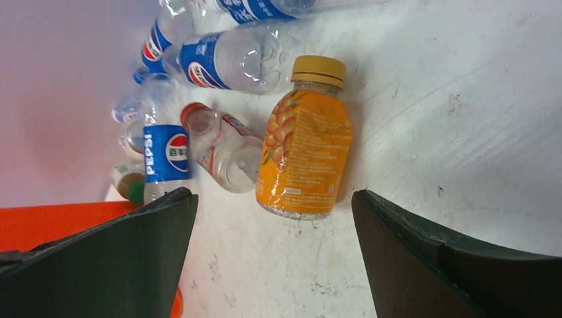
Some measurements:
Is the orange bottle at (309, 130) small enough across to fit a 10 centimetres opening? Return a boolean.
true
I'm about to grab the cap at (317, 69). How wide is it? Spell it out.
two centimetres
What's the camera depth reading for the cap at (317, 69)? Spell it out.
twenty centimetres
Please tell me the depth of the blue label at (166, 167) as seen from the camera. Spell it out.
thirty-eight centimetres
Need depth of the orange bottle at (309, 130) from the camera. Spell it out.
twenty centimetres
